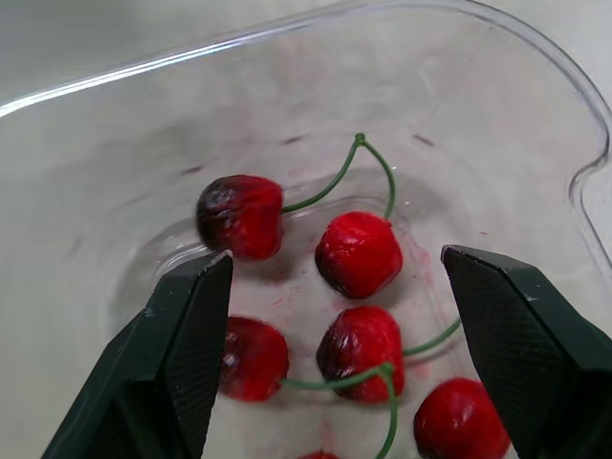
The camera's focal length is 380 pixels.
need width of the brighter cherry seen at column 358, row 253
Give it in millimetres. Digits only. 30
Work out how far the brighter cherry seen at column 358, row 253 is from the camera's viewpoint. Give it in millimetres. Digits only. 128
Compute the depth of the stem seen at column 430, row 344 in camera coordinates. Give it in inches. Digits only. 5.6
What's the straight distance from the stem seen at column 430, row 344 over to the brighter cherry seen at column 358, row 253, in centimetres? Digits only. 4.9
